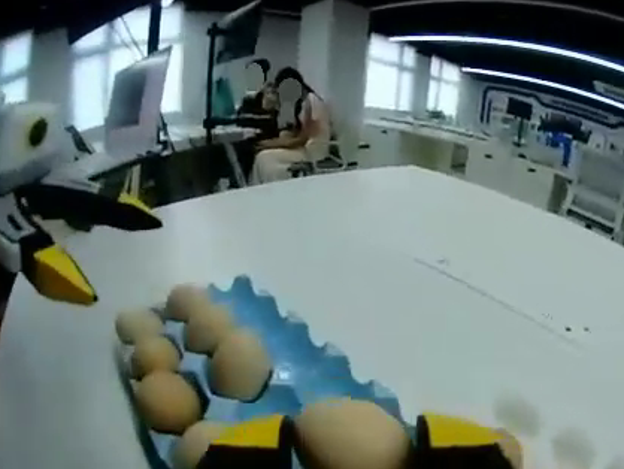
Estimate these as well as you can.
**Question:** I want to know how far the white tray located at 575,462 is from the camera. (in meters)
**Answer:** Approximately 0.121 meters

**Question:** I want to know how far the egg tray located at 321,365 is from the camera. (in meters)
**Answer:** Approximately 0.212 meters

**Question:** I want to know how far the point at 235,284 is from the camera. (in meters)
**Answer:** Approximately 0.311 meters

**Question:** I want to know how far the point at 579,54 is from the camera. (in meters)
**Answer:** Approximately 2.584 meters

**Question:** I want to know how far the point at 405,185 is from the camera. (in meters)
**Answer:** Approximately 0.813 meters

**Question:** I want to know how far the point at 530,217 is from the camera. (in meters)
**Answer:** Approximately 0.666 meters

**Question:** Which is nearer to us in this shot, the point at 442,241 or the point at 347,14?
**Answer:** The point at 442,241

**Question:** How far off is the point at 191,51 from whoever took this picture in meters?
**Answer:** Approximately 3.597 meters

